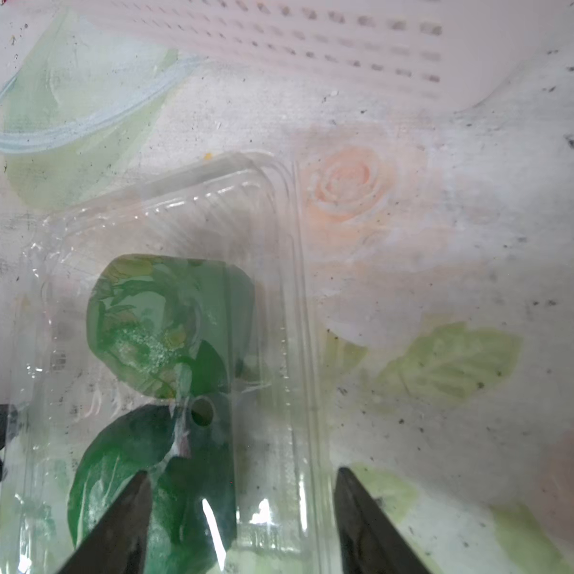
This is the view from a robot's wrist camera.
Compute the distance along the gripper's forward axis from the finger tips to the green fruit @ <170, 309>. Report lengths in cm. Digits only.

5.6

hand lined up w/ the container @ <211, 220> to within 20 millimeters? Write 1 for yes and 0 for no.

0

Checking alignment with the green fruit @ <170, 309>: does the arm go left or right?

left

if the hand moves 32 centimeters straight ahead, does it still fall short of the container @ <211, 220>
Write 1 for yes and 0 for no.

0

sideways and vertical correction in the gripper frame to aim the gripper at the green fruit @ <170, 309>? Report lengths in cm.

left by 3.1; up by 2.3

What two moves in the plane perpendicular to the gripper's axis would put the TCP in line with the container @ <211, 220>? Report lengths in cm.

left by 1.9; up by 4.1

